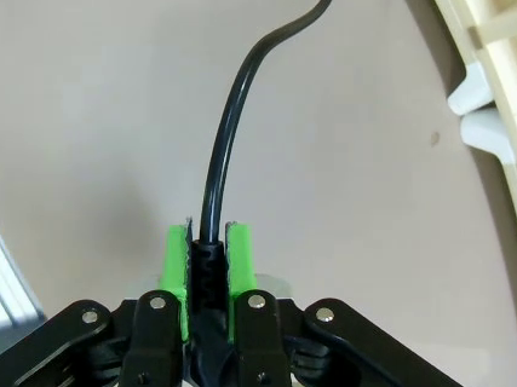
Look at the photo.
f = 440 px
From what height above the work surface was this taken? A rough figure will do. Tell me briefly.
The camera is 12 inches above the work surface.
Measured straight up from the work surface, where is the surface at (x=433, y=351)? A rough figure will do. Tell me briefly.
Relative to the work surface, the height of the surface at (x=433, y=351) is 0 inches.
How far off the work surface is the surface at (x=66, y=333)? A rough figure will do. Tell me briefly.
The surface at (x=66, y=333) is 8 inches above the work surface.
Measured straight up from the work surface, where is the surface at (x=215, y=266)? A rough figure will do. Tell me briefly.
The surface at (x=215, y=266) is 7 inches above the work surface.
